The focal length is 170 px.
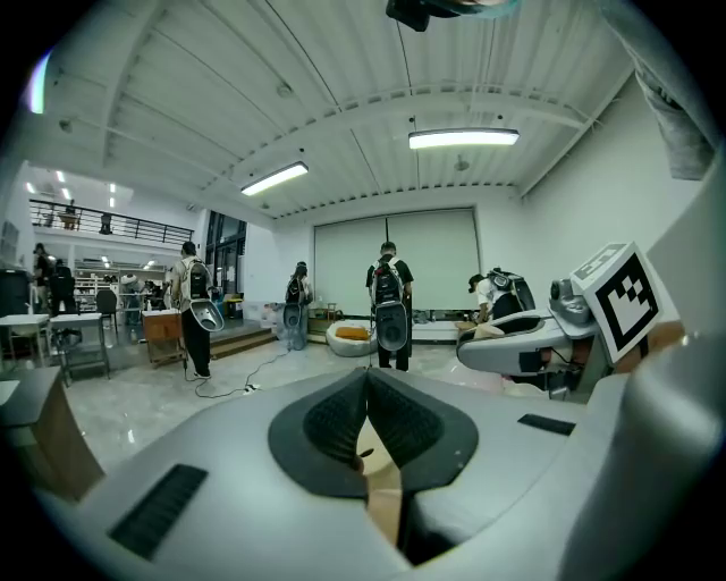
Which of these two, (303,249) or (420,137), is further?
(303,249)

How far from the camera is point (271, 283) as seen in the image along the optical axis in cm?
422.5

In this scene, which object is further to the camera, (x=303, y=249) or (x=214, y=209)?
(x=303, y=249)

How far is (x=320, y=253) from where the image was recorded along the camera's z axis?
4008 mm

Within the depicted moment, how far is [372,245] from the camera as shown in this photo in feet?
11.87

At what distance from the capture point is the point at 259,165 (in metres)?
2.04

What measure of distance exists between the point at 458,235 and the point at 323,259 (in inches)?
118.52

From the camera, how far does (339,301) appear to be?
386.1cm

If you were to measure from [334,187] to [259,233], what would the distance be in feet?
9.41

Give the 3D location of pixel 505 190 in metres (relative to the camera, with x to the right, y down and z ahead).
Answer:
(2.854, -1.945, 2.545)

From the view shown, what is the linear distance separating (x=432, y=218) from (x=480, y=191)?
1.13 meters

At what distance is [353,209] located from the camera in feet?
11.53

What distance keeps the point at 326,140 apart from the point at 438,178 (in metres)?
2.07

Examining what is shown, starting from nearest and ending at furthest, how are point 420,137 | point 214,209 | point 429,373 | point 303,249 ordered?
1. point 420,137
2. point 429,373
3. point 214,209
4. point 303,249

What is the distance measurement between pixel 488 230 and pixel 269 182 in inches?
150.93

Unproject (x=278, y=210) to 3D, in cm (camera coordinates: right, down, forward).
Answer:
(-204.8, -186.7, 370.7)

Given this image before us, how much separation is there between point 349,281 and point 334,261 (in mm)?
625

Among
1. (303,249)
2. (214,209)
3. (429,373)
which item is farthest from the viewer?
(303,249)

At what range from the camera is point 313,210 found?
12.517ft

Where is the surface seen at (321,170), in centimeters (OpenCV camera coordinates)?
(-67.3, -191.0, 244.3)

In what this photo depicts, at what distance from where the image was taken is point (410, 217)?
3347 millimetres

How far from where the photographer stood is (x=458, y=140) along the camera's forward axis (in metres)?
1.32
